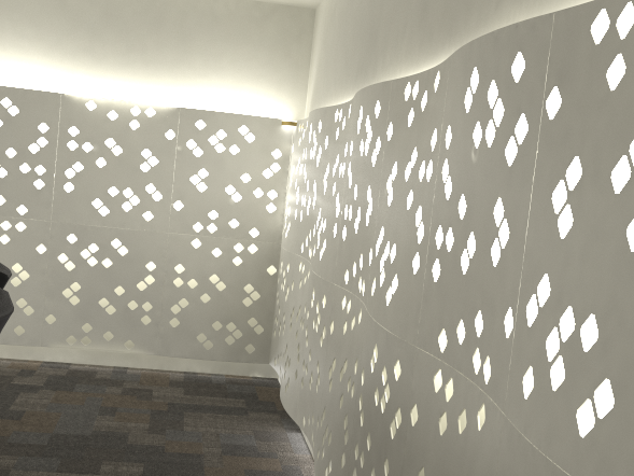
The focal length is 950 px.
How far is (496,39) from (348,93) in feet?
7.02

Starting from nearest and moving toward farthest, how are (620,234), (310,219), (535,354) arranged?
(620,234), (535,354), (310,219)

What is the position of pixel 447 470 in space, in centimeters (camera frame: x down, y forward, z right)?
(46, 186, 26)

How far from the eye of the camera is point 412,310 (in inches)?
86.2

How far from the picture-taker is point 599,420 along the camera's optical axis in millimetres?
1181

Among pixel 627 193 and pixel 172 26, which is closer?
pixel 627 193

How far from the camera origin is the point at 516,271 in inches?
61.8

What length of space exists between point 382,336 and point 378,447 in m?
0.28

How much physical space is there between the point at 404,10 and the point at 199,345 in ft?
8.53

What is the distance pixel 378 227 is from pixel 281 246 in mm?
2275

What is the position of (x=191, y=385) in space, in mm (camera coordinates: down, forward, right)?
(756, 4896, -647)

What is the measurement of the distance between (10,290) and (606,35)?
4.10 meters

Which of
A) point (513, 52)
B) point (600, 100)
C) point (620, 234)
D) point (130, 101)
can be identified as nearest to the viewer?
point (620, 234)

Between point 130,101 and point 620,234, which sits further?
point 130,101

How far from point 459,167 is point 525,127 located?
0.19m

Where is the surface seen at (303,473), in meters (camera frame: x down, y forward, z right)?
(0.89, 3.61, -0.05)

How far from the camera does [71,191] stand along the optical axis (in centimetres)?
491

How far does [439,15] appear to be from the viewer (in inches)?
99.2

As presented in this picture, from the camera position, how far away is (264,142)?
5023mm

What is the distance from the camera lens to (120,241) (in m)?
5.11

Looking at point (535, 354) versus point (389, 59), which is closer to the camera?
point (535, 354)

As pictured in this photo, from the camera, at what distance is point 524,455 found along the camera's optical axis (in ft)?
4.62

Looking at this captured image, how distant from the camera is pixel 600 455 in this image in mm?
1165
